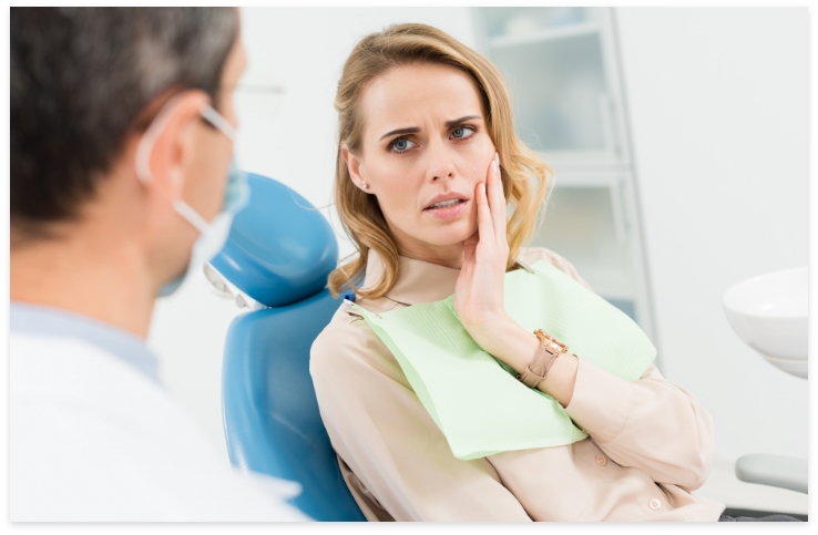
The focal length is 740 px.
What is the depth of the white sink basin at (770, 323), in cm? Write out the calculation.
Edge pixels: (802, 267), (802, 378)
Real size ≈ 18.8 cm
Size in pixels = 378 - 267 = 111 px
Distance = focal length * real size / size in pixels = 740 * 18.8 / 111 = 125.3 cm
